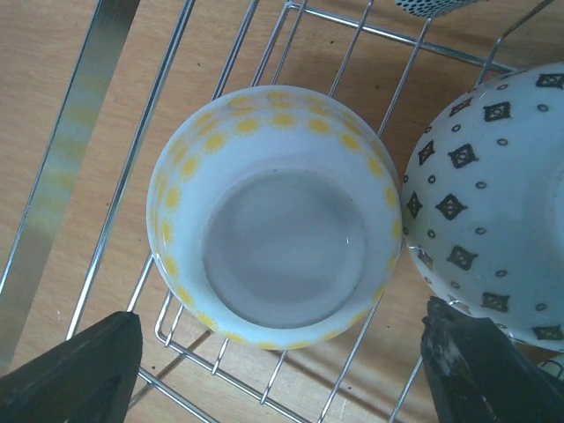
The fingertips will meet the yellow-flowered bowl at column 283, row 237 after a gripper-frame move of 0.0cm to the right, 1.3cm up and 3.0cm forward.
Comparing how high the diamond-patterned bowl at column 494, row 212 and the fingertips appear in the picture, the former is higher.
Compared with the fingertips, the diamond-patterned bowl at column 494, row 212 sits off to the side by 6.8cm to the right.
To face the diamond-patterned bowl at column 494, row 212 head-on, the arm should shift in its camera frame up.
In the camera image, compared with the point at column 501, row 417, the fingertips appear higher.
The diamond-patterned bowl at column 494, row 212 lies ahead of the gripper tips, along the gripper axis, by 2.9cm.
